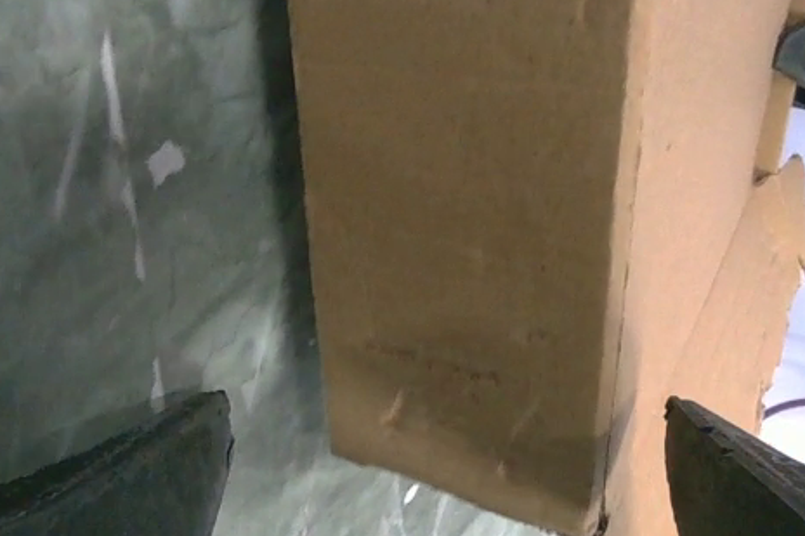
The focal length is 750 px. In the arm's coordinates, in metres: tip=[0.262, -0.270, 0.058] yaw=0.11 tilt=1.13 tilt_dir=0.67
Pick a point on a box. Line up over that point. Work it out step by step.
Box: pixel (556, 191)
Going straight down, the gripper lands at: (444, 409)
Gap right in the image ≈ 0.000 m
Gap up in the image ≈ 0.046 m
Image right, in the arm's axes = (cos(yaw), sin(yaw)) = (cos(0.11), sin(0.11)) = (0.994, 0.110)
Image up, in the arm's axes = (-sin(yaw), cos(yaw)) = (-0.110, 0.994)
Move = gap right × image right + gap up × image up = 0.000 × (0.994, 0.110) + 0.046 × (-0.110, 0.994) = (-0.005, 0.046) m
Target = tip + move = (0.262, -0.270) + (-0.005, 0.046) = (0.257, -0.224) m
Length of the move = √((-0.005)² + 0.046²) = 0.046 m
Lined up to begin with (within 0.02 m)? 0.046 ≥ 0.02, so no
